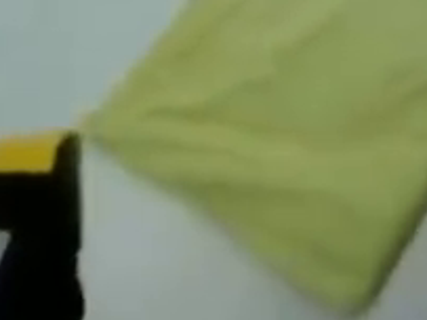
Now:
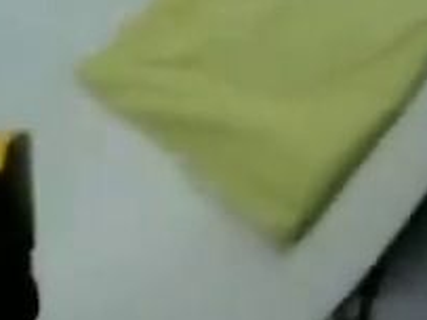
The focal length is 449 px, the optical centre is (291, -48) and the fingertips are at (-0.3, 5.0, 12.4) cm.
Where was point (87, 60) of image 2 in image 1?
[95, 114]
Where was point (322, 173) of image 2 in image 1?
[388, 232]
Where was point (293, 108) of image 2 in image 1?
[346, 157]
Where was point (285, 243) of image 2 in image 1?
[353, 313]
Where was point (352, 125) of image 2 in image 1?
[415, 172]
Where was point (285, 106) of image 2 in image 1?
[337, 155]
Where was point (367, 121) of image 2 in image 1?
out of view
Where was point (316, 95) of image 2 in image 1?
[370, 139]
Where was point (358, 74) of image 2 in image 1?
[414, 110]
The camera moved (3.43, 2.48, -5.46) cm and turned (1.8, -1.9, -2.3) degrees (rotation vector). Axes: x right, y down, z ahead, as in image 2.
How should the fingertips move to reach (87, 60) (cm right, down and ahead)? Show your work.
Same point in image 1: (95, 114)
Lens distortion: too large to triangulate
Depth by eye ≈ 32.4 cm
Right of the camera ≈ -16.2 cm
Down from the camera ≈ 8.6 cm
Offset = (right, down, depth) - fingertips = (-16.2, 8.6, 32.4) - (-0.3, 5.0, 12.4) = (-15.9, 3.6, 20.0) cm
Between the fingers? no
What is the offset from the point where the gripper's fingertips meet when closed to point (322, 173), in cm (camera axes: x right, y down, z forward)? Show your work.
Same point in image 1: (388, 232)
Lens distortion: too large to triangulate
Depth by eye ≈ 25.9 cm
Right of the camera ≈ 2.0 cm
Down from the camera ≈ 14.0 cm
Offset = (right, down, depth) - fingertips = (2.0, 14.0, 25.9) - (-0.3, 5.0, 12.4) = (2.3, 9.0, 13.5) cm
Between the fingers? no
